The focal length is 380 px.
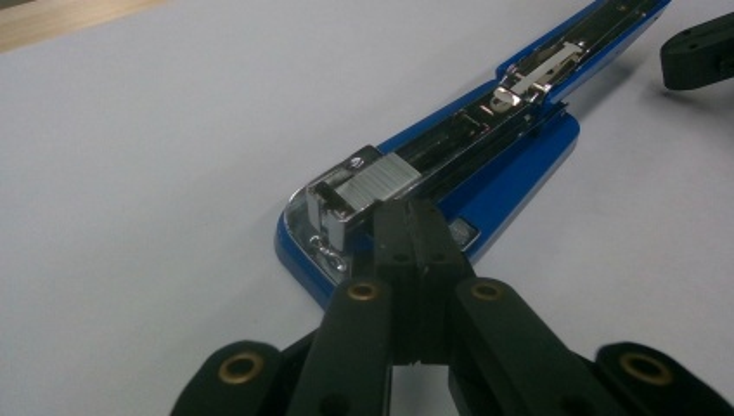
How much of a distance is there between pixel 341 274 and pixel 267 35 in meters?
0.17

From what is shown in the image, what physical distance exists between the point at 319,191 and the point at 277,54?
0.14 m

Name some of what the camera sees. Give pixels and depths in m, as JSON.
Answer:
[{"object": "stapler", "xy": [520, 148], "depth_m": 0.147}]

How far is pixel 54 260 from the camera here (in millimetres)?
125

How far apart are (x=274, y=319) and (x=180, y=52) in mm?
157

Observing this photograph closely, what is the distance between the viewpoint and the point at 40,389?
10.3cm

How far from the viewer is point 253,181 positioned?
0.15 metres

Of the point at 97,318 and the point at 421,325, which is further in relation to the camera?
the point at 97,318

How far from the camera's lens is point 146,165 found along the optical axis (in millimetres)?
151

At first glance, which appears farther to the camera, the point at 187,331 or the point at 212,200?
the point at 212,200

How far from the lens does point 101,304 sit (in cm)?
11.8

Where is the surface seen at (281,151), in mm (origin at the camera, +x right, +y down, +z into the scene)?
(-36, -24, 159)

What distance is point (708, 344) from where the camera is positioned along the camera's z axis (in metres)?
0.12

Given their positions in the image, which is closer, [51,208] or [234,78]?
[51,208]

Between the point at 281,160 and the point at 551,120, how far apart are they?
0.371 ft

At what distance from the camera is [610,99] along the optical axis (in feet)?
0.62

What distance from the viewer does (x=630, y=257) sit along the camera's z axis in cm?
13.6

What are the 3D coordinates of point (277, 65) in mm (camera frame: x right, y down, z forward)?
(-46, -74, 194)
